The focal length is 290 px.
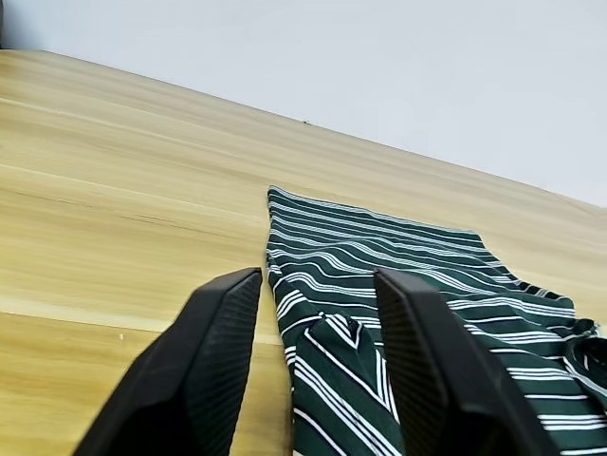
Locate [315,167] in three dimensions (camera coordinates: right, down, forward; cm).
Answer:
(1.4, -14.0, 51.6)

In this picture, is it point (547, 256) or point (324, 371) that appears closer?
point (324, 371)

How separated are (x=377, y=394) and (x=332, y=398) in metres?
0.027

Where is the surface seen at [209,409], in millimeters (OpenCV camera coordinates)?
(-21, 35, 61)

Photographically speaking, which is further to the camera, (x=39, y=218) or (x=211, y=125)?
(x=211, y=125)

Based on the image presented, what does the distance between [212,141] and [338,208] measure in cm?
25.7

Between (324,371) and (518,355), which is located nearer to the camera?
(324,371)

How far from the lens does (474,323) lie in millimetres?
248

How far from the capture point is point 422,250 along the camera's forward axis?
341 mm

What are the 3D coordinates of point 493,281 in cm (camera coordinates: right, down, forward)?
(20.8, 4.0, 32.1)

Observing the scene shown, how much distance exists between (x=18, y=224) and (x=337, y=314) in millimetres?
239

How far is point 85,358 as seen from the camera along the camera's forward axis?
0.144m

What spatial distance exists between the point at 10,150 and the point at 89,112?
184 mm

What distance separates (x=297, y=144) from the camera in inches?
23.11

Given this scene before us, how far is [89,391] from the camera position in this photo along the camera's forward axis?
133 millimetres

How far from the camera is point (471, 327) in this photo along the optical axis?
0.242m

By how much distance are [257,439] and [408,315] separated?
0.369 ft

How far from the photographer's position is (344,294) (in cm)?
23.4

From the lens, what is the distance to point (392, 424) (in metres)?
0.148

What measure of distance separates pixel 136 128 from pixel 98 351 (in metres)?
0.389

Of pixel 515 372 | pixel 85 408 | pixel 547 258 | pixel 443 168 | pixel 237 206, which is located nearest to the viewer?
pixel 85 408

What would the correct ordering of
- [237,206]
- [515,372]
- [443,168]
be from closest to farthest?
[515,372]
[237,206]
[443,168]

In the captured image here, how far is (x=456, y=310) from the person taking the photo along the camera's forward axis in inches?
9.96
